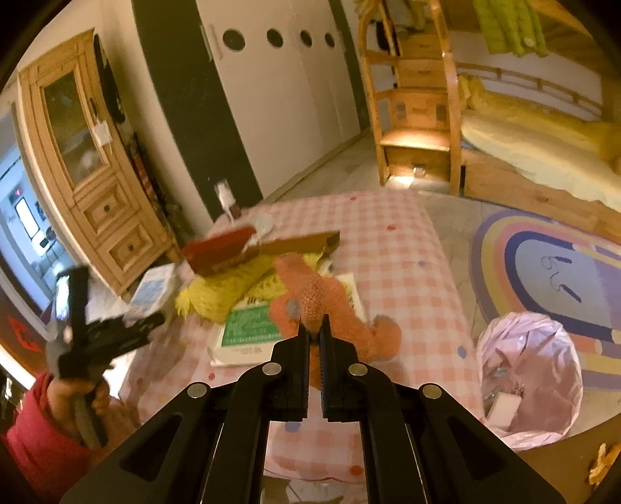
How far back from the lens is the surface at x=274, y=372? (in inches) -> 2.9
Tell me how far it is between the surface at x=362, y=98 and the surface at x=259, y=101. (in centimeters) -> 150.5
